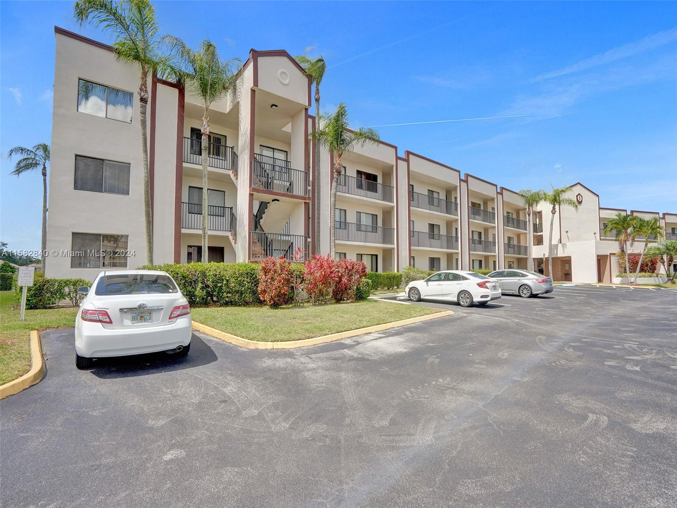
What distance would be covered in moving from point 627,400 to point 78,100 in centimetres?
1926

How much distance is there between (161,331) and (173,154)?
13127 millimetres

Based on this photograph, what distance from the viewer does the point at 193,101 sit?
16.7 meters

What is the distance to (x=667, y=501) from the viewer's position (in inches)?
99.8

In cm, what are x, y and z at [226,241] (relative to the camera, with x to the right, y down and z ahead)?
(-607, -65, 1852)

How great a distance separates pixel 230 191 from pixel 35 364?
1429 cm

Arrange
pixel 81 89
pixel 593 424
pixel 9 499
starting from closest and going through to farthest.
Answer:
pixel 9 499
pixel 593 424
pixel 81 89

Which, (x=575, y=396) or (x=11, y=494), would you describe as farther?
(x=575, y=396)

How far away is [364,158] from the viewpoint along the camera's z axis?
2373 cm

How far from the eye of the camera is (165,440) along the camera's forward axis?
344 centimetres

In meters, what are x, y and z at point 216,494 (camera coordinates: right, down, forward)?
(-0.94, 1.85, 2.64)

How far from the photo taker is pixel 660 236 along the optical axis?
38.8 meters

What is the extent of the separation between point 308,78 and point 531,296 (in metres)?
17.2

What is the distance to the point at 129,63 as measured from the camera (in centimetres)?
1505

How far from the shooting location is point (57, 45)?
1380 centimetres

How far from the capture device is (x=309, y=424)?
149 inches

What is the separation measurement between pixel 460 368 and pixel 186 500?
4558 mm

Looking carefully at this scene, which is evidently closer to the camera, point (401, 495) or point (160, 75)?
point (401, 495)

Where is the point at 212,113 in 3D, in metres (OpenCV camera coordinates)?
(-6.47, -7.23, 17.59)

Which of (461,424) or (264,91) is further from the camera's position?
(264,91)

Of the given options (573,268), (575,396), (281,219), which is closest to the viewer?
(575,396)

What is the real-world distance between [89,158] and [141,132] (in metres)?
2.33

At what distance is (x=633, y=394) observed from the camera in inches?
182
